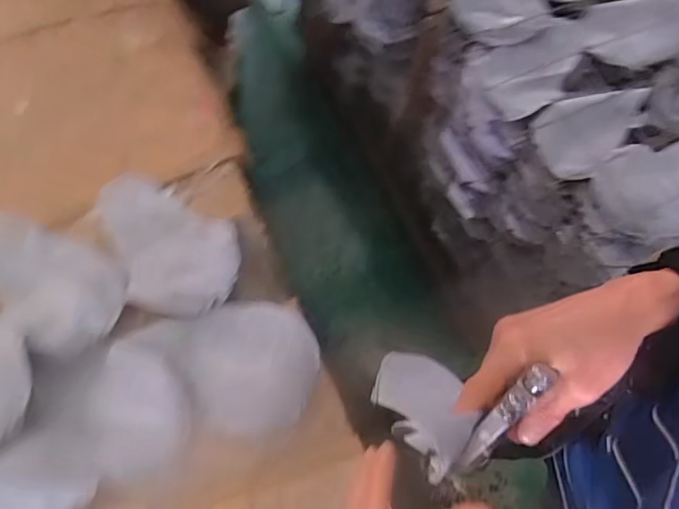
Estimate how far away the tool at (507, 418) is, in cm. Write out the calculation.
Edge pixels: (547, 365), (457, 472)
Real size across the line of sight: about 9.3 cm
Size in pixels = sqrt((547 - 457)^2 + (472 - 365)^2) = 140 px
Focal length: about 500 px
Depth = focal length * real size / size in pixels = 500 * 9.3 / 140 = 33.2 cm
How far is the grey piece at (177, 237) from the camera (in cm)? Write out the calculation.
Edge pixels: (104, 233), (237, 233)
Real size across the line of sight: about 18.9 cm
Size in pixels = 237 - 104 = 133 px
Depth = focal length * real size / size in pixels = 500 * 18.9 / 133 = 71.1 cm
